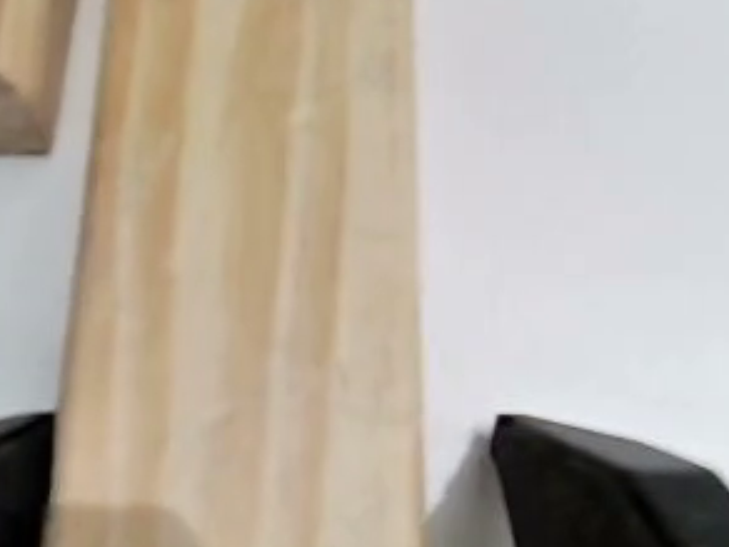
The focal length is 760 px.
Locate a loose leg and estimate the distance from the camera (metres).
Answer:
(240, 278), 0.082 metres

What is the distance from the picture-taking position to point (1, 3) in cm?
9.4

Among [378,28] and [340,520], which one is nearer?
[340,520]

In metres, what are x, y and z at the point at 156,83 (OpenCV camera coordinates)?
(-0.024, -0.021, 0.090)

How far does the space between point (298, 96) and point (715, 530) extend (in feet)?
0.20

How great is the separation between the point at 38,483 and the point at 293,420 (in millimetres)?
33

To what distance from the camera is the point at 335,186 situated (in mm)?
88

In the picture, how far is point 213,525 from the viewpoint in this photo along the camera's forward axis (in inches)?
2.75

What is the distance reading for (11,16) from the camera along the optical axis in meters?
0.10

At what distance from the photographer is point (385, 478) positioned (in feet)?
0.24

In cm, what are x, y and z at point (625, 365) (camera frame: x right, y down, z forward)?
(3.3, 1.2, 10.4)

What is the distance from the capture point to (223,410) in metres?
0.07

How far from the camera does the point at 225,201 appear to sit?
0.279ft

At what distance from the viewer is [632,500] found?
71 millimetres

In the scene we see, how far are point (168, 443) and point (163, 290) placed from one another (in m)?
0.02
